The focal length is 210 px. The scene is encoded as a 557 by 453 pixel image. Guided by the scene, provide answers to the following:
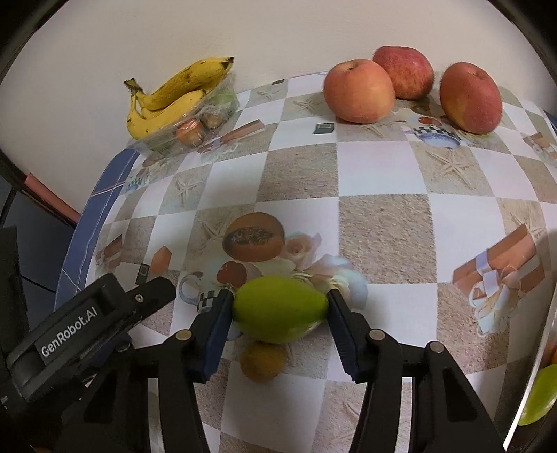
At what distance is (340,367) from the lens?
0.11 meters

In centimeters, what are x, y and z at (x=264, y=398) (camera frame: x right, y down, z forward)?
(-0.9, 10.3, 11.1)

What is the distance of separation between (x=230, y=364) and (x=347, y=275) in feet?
0.33

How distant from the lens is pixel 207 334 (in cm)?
7.9

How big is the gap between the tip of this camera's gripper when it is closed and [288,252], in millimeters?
34

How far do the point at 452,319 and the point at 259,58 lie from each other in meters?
0.39

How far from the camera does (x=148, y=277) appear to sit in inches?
7.47

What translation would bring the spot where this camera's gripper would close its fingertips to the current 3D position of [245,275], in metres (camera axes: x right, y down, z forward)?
(-0.025, -0.011, 0.024)

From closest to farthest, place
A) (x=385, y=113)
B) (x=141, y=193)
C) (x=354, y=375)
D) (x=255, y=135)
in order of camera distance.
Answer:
(x=354, y=375)
(x=385, y=113)
(x=255, y=135)
(x=141, y=193)

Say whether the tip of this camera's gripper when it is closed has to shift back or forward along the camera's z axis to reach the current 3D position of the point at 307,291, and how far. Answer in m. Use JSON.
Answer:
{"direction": "back", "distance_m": 0.021}

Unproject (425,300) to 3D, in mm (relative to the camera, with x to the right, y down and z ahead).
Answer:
(89, 37, 103)

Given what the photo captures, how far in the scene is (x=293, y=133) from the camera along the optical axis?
0.20 m

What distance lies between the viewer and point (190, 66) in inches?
7.49

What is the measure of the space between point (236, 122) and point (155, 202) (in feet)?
0.50

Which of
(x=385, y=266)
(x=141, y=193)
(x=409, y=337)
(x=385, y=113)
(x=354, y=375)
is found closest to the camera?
(x=354, y=375)

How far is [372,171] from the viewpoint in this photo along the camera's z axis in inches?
5.73

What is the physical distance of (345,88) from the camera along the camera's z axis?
0.473 ft

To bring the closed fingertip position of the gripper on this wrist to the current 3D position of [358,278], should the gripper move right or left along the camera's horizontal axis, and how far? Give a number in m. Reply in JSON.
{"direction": "right", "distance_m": 0.049}

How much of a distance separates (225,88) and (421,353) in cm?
33.9

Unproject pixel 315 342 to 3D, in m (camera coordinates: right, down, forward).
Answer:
(0.023, 0.063, 0.118)

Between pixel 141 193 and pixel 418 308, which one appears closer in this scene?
pixel 418 308

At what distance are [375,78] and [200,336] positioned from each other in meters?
0.22

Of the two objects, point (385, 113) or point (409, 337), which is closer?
point (409, 337)

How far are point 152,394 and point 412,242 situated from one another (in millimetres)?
243

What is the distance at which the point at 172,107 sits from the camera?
0.726ft

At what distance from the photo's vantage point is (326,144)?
0.17 m

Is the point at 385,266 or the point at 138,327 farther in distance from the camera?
the point at 138,327
